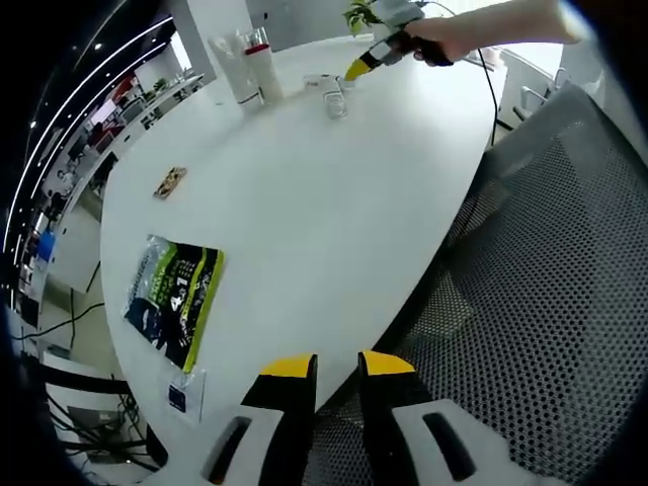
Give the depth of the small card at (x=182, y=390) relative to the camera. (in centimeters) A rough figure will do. approx. 12 centimeters
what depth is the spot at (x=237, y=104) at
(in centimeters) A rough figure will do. approx. 35 centimeters
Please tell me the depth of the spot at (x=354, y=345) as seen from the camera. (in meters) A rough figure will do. approx. 0.13 meters
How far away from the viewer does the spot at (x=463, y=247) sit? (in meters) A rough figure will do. approx. 0.16 meters
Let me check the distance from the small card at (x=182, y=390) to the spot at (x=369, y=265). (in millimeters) approx. 195 millimeters
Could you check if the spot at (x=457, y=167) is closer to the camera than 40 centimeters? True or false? true
